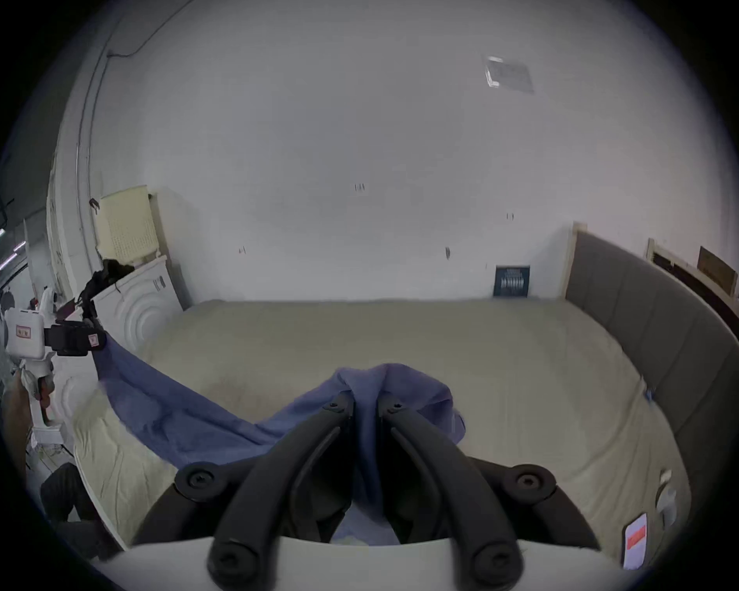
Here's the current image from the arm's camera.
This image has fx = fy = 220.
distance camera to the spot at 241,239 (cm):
97.3
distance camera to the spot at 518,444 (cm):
30.9
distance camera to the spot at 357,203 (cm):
83.3
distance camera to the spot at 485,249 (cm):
83.2
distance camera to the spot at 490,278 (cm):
87.9
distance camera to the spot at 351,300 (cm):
102.3
